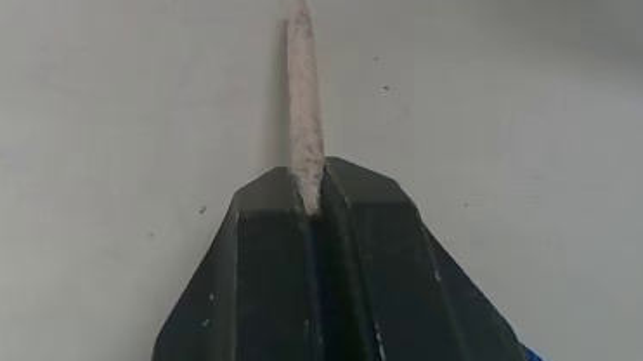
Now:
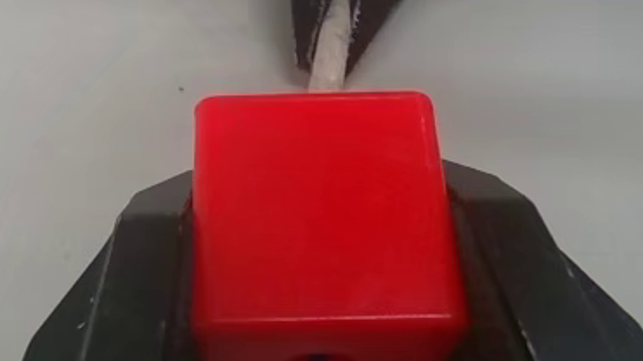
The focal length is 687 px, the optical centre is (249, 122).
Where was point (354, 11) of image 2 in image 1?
moved
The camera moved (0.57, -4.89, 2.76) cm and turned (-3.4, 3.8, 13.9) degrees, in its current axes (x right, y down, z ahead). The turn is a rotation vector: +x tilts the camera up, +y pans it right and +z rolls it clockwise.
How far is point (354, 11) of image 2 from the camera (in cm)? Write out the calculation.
Same point in image 1: it moved, so can't triangulate
Depth ≈ 11.3 cm
